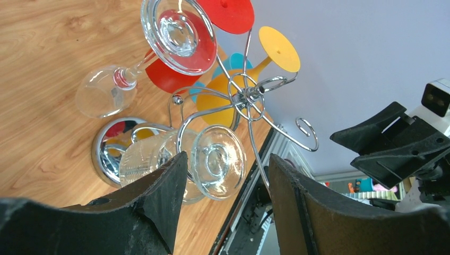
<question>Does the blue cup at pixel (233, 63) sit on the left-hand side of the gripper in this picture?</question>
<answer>No.</answer>
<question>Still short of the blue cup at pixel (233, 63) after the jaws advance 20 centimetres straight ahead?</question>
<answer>Yes.</answer>
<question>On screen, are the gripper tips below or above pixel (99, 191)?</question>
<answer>Above.</answer>
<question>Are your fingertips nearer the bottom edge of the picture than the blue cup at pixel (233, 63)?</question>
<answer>Yes.</answer>
